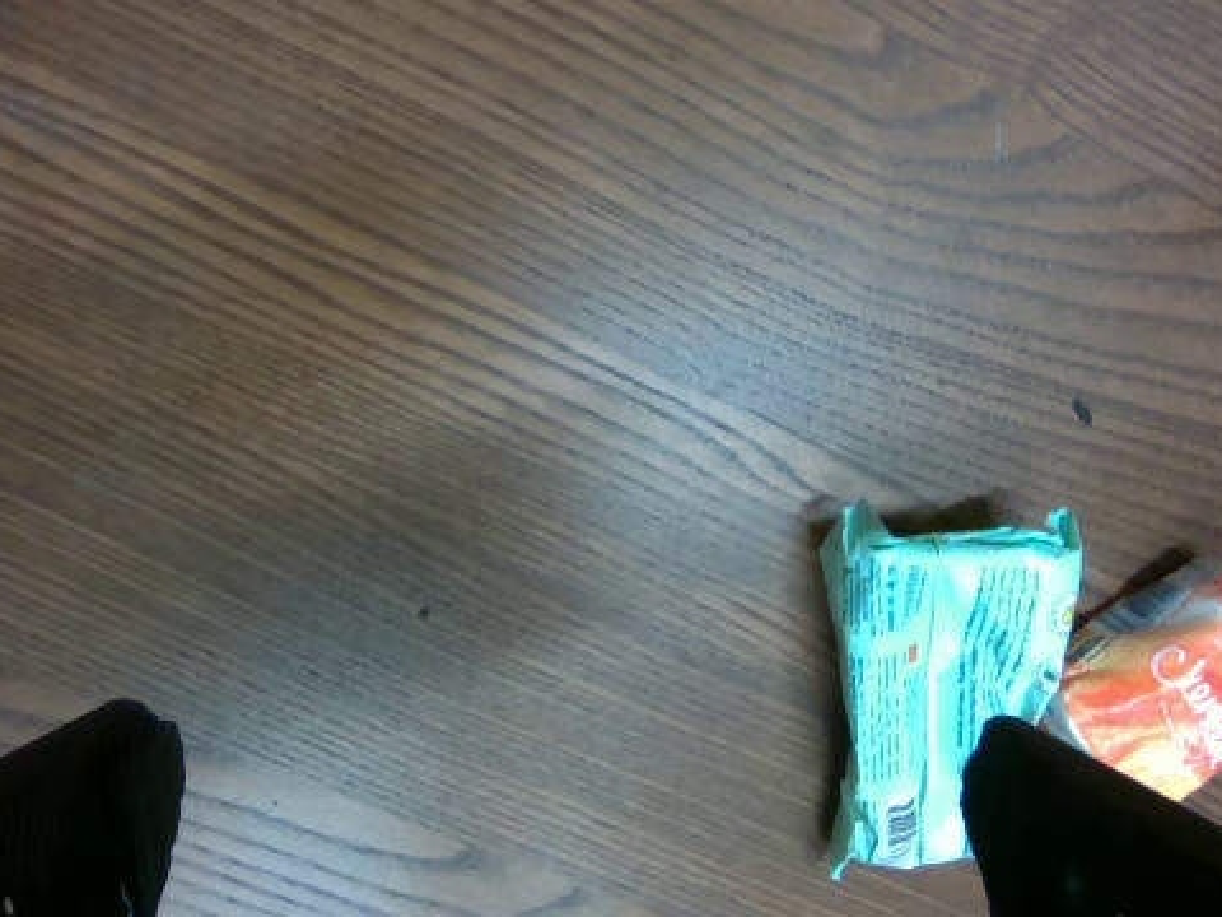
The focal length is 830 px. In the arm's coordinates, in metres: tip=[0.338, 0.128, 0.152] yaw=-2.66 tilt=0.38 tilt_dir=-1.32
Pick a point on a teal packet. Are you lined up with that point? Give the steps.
Teal packet: pixel (955, 602)
Spot straight below the gripper: (514, 525)
Offset right in the image: about 0.127 m
Offset up in the image: about -0.019 m
Image right, in the arm's axes = (cos(yaw), sin(yaw)) = (cos(-2.66), sin(-2.66)) = (-0.886, -0.463)
Image up, in the arm's axes = (-sin(yaw), cos(yaw)) = (0.463, -0.886)
Move = offset right * image right + offset up * image up = 0.127 * (-0.886, -0.463) + (-0.019) * (0.463, -0.886) = (-0.121, -0.042) m
Target = tip + move = (0.338, 0.128) + (-0.121, -0.042) = (0.217, 0.086) m
Distance to move = sqrt((-0.121)^2 + (-0.042)^2) = 0.128 m
Lined up (within 0.02 m)? 0.128 >= 0.02, so no
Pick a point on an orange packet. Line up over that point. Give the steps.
Orange packet: pixel (1192, 676)
Spot straight below the gripper: (514, 525)
Offset right in the image: about 0.205 m
Offset up in the image: about -0.044 m
Image right, in the arm's axes = (cos(yaw), sin(yaw)) = (cos(-2.66), sin(-2.66)) = (-0.886, -0.463)
Image up, in the arm's axes = (-sin(yaw), cos(yaw)) = (0.463, -0.886)
Move = offset right * image right + offset up * image up = 0.205 * (-0.886, -0.463) + (-0.044) * (0.463, -0.886) = (-0.202, -0.056) m
Target = tip + move = (0.338, 0.128) + (-0.202, -0.056) = (0.136, 0.072) m
Distance to move = sqrt((-0.202)^2 + (-0.056)^2) = 0.210 m
Lined up already (within 0.02 m)? 0.210 >= 0.02, so no
